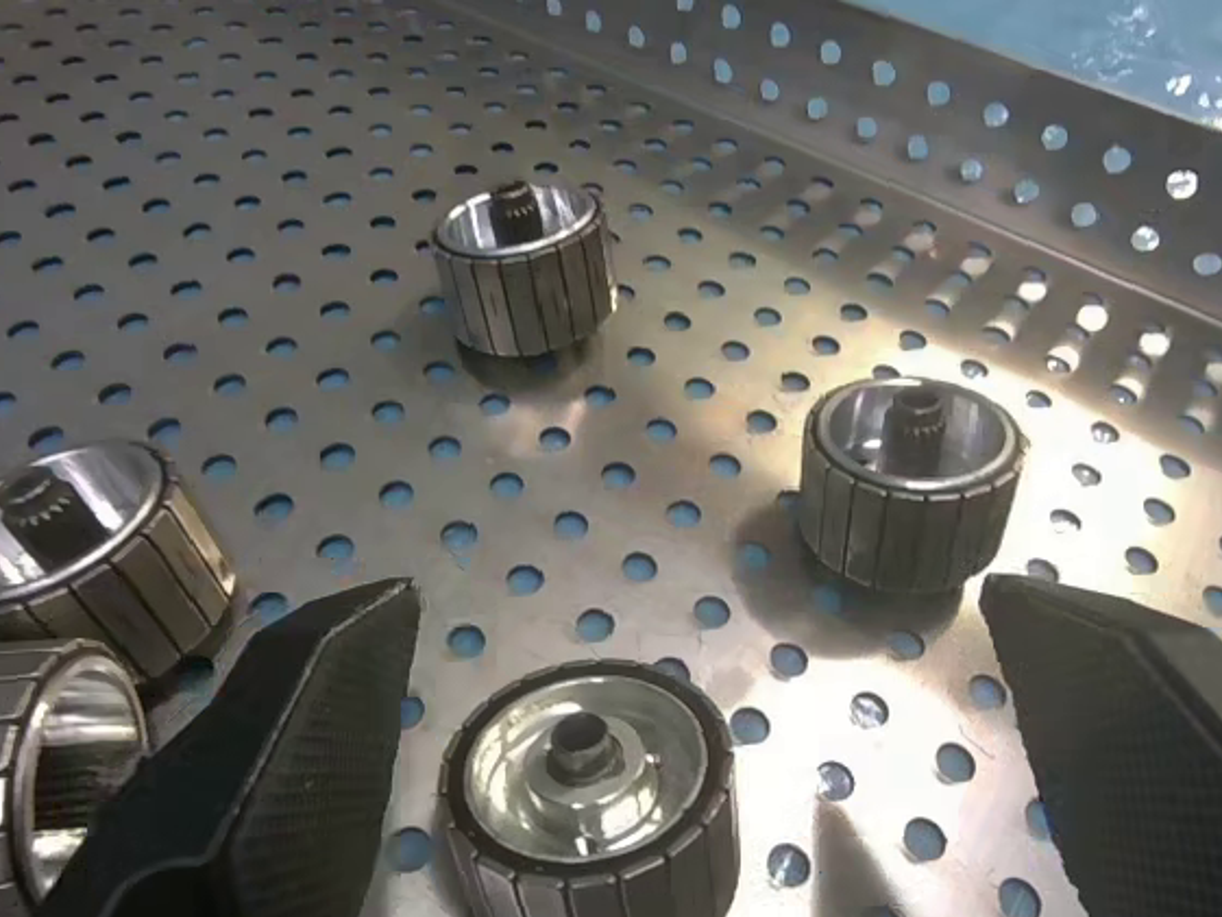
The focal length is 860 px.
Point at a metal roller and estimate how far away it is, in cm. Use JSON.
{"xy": [90, 545], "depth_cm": 12.2}
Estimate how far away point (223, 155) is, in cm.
23.2
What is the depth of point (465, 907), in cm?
11.8
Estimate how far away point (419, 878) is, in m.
0.12
